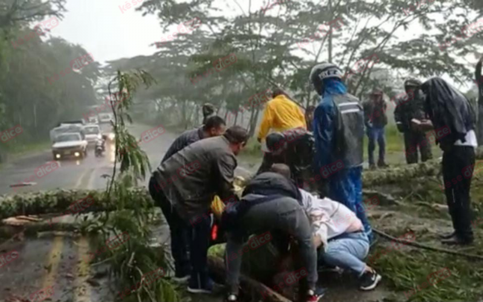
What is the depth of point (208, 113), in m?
6.62
